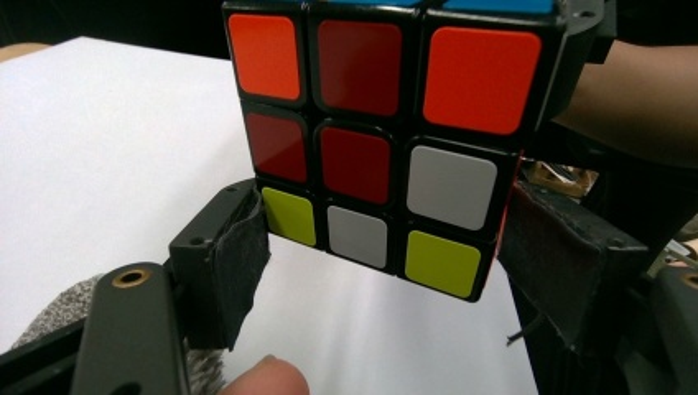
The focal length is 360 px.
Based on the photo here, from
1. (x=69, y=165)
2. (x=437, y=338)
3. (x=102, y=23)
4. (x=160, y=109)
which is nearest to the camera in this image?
(x=437, y=338)

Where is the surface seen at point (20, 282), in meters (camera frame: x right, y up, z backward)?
(-0.166, -0.043, -0.179)

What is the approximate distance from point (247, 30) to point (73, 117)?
0.33 metres

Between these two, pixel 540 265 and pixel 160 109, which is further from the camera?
pixel 160 109

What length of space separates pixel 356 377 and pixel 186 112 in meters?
0.29

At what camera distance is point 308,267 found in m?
0.21

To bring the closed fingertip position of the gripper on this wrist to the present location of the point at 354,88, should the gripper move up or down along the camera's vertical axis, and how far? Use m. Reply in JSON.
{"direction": "up", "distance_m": 0.027}

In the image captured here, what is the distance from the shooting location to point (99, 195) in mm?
235

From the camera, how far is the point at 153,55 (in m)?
0.44

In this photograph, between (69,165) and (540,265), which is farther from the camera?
(69,165)

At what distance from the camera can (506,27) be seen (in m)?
0.05

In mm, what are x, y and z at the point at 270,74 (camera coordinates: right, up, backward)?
(-15, 24, -70)

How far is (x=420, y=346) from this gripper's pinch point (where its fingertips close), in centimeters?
9.5

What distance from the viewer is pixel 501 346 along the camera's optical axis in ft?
0.60

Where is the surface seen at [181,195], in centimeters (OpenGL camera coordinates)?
(-11.5, 0.2, -24.5)

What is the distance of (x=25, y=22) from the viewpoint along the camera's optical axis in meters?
1.13

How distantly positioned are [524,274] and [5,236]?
0.860 feet

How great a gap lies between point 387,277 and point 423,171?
0.15 m

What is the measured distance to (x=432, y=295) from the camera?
0.20m

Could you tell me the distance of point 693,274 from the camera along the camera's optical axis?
61mm

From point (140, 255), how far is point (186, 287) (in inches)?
6.36

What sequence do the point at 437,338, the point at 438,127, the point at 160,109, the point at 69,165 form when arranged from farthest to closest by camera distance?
the point at 160,109 → the point at 69,165 → the point at 437,338 → the point at 438,127

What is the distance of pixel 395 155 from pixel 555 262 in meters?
0.04

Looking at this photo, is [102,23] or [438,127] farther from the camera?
[102,23]

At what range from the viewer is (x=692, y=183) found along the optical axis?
0.34 m

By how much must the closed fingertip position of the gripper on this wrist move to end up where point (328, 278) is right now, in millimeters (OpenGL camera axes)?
(-21, -39, -90)

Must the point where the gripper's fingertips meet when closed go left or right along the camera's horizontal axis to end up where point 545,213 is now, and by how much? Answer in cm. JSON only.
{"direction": "right", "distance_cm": 3.3}
